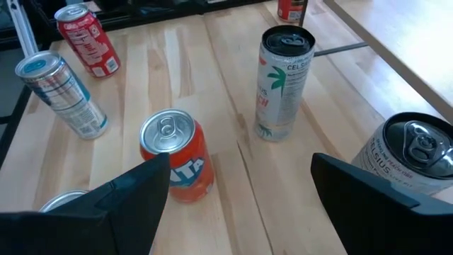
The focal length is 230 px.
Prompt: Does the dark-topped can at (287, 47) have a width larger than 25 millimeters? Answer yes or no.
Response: yes

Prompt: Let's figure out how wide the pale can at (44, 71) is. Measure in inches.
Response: about 2.1 inches

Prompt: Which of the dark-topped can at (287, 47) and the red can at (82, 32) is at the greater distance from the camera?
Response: the red can

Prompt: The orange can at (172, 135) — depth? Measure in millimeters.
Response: about 218 millimeters

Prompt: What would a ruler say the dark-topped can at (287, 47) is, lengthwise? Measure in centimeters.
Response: about 15.7 centimeters

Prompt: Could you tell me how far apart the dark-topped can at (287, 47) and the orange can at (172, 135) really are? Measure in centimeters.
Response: about 14.5 centimeters

